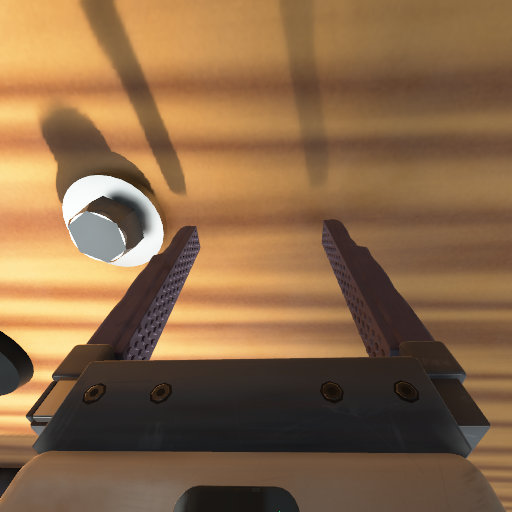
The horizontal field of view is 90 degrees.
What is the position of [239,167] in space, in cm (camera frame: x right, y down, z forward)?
(-1.0, -5.6, 16.2)

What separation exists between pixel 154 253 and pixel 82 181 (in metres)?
0.063

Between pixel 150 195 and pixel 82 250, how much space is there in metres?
0.056

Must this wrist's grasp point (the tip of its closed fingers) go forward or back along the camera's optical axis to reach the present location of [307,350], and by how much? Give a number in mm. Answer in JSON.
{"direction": "forward", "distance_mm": 78}

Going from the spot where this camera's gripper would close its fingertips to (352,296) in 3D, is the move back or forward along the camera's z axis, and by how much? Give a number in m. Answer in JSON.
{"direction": "back", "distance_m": 0.062}

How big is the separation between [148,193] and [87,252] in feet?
0.179

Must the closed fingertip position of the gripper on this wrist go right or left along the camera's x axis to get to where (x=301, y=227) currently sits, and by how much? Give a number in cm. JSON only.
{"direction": "right", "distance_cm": 3.0}

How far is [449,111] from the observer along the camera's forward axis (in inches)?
5.63

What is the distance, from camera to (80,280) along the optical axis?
0.694 ft

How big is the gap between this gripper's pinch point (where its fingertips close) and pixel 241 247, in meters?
0.028

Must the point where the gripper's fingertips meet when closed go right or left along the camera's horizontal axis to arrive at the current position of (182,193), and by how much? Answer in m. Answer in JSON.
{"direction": "left", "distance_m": 0.052}

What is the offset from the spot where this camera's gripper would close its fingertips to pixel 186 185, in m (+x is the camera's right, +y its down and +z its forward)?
(-0.048, -0.033, 0.001)

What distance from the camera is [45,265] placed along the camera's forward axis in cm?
20.5

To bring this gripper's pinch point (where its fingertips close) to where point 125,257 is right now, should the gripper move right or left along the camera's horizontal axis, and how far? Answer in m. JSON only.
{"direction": "left", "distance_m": 0.099}

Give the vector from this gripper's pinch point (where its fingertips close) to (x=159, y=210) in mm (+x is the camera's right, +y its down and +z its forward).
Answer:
(-68, -17, 6)

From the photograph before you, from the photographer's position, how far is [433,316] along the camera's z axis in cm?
21.9

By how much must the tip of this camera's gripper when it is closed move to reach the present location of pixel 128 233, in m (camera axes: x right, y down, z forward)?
(-0.083, 0.000, -0.006)

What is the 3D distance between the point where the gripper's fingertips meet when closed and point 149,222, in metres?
0.076

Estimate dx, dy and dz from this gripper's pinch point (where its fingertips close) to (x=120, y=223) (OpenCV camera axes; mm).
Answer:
(-85, -6, -12)

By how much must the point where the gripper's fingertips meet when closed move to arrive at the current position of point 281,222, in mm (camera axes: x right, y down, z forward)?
(16, -9, 12)
